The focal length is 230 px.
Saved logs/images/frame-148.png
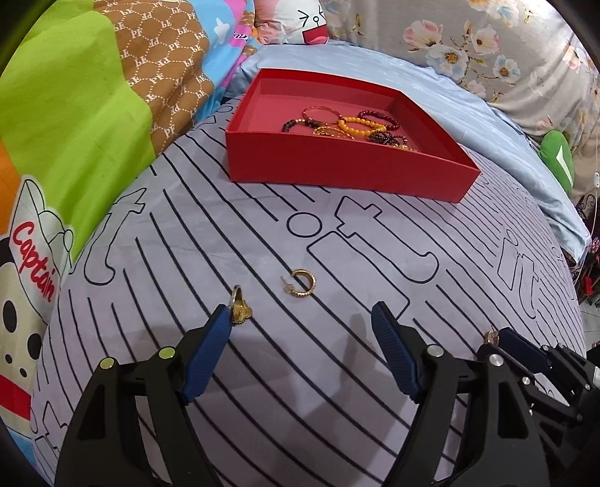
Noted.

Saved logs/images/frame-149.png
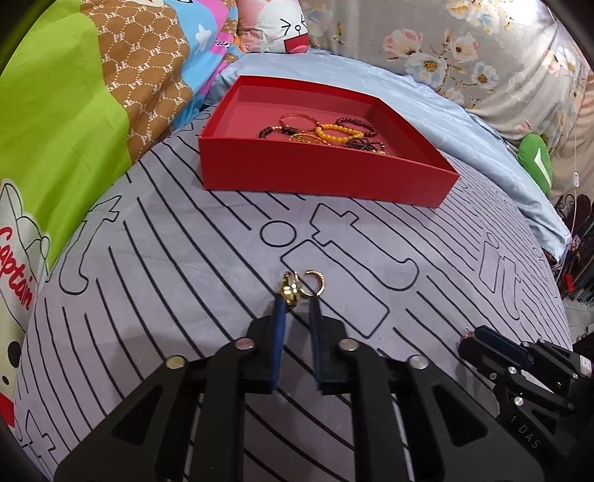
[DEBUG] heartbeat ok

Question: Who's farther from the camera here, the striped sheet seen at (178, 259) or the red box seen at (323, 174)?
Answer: The red box

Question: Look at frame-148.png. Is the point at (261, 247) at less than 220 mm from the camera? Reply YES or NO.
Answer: YES

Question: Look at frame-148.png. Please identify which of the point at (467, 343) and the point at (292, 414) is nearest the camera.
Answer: The point at (292, 414)

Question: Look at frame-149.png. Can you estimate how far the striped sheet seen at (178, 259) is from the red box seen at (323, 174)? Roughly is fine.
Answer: 125 mm

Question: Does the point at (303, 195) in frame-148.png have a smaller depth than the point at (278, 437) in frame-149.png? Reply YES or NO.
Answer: NO

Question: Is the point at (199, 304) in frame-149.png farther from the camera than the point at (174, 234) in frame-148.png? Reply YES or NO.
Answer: NO

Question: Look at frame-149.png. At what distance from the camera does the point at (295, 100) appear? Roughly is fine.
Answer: 326 mm

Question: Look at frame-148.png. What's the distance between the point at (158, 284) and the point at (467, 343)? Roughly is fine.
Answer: 217 mm

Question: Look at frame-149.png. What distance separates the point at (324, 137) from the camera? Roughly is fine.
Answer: 264 mm

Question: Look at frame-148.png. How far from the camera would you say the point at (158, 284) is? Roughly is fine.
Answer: 125 mm

